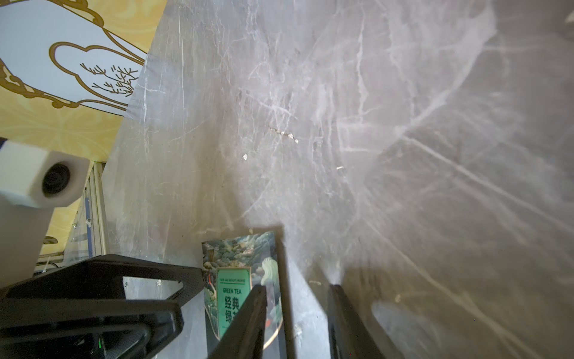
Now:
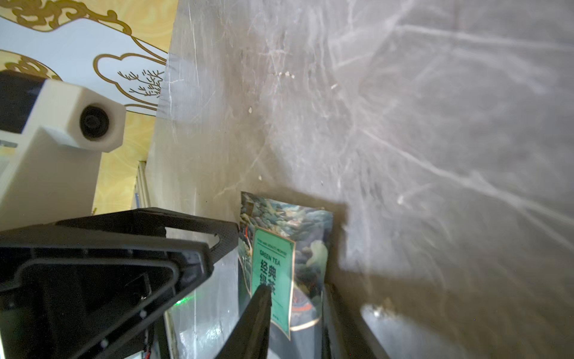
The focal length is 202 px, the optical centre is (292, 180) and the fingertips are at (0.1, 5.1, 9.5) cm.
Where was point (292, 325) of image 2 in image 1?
out of view
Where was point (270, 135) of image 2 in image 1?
[267, 191]
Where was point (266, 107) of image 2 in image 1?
[264, 161]
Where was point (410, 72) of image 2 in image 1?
[414, 183]
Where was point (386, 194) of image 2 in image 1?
[384, 288]
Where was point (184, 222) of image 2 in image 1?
[146, 270]
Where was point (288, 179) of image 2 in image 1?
[283, 243]
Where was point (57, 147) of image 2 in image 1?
[10, 206]
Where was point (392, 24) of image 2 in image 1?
[400, 132]
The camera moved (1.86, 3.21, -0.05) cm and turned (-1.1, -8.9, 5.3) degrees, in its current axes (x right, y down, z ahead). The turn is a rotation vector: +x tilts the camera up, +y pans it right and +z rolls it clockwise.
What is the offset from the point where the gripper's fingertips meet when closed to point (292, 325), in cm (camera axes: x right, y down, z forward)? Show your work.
In image 1: out of view, so can't triangulate
Estimated depth ≈ 10.9 cm
Right of the camera ≈ 0.0 cm
Down from the camera ≈ 7.3 cm
Offset = (right, down, depth) - fingertips = (0.0, 7.3, 10.9) - (0.1, 5.1, 9.5) = (-0.1, 2.2, 1.4) cm
Would closing now pinch that exact spot? no
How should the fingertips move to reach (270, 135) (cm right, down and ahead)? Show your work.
In image 1: (267, 191)
Lens distortion: small
Corrected for the turn = (267, 191) rotated by (1.1, 8.9, -5.3) degrees = (299, 188)
Disparity in y = 188 - 135 = 53 px
Pixels from centre = 188 - 180 = 8 px
Depth = (focal length · move down - pixels from centre · move ahead) / disparity = (202 · 3.21 - 8 · (-0.05)) / 53 = (648.42 - (-0.4)) / 53 = 648.82 / 53 = 12.2 cm
Right of the camera ≈ -1.3 cm
Down from the camera ≈ -2.5 cm
Offset = (right, down, depth) - fingertips = (-1.3, -2.5, 12.2) - (0.1, 5.1, 9.5) = (-1.4, -7.6, 2.7) cm
Would closing now pinch that exact spot? no
